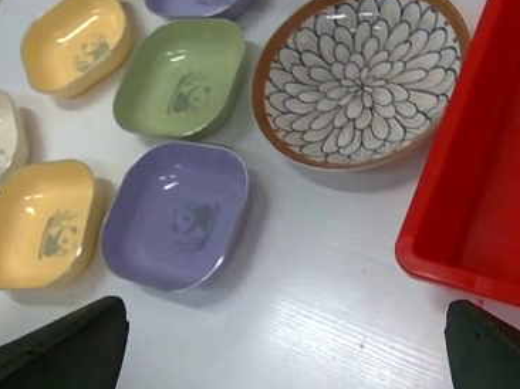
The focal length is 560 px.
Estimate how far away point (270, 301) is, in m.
0.487
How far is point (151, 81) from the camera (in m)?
0.626
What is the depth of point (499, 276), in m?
0.425
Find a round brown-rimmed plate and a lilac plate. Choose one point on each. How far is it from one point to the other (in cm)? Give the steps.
Round brown-rimmed plate: at (357, 73), depth ≈ 54.1 cm
Lilac plate: at (171, 227), depth ≈ 55.1 cm
Offset across the image ≈ 23.7 cm
Depth offset = 55.1 − 54.1 = 1.0 cm
Distance = √(offset across the image² + depth offset²) = √(23.7² + 1.0²) = 23.7 cm
